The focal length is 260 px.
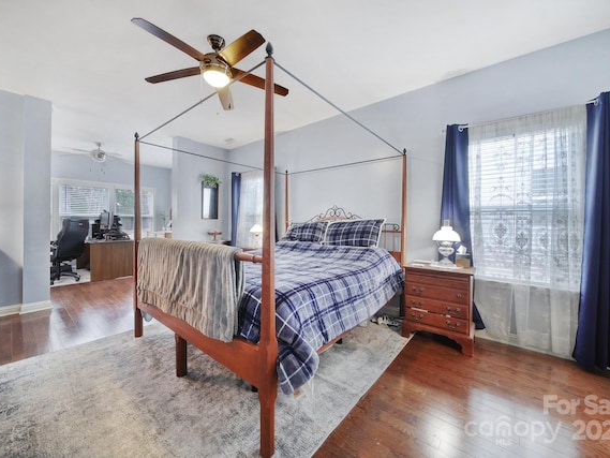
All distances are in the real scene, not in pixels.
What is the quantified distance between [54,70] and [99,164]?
444 cm

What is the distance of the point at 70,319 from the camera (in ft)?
9.96

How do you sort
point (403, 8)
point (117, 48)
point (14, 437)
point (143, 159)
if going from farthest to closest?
point (143, 159) > point (117, 48) > point (403, 8) > point (14, 437)

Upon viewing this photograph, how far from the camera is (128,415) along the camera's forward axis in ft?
5.07

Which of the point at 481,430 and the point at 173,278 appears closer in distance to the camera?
the point at 481,430

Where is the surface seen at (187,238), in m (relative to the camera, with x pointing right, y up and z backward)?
(-2.17, -0.18, -4.80)

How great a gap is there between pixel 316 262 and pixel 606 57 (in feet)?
9.57

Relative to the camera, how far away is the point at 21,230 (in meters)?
3.29

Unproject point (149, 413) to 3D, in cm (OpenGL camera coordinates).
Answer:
(-93, -111, -156)

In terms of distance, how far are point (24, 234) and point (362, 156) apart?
14.4ft

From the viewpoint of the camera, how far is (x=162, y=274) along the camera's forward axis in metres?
2.03

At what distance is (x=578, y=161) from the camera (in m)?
2.04

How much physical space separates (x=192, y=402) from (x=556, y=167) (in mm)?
3331

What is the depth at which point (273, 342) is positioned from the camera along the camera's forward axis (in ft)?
4.24

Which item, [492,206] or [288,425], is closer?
[288,425]

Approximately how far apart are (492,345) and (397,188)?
1.89 meters

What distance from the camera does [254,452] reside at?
1302mm

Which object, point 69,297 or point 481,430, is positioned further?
point 69,297

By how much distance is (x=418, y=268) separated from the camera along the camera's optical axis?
246cm

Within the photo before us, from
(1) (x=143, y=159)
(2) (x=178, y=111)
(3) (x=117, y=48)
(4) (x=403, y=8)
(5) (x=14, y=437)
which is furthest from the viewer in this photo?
(1) (x=143, y=159)

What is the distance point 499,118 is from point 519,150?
39cm

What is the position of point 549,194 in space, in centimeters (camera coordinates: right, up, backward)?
(213, 30, -217)

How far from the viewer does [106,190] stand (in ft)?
21.5
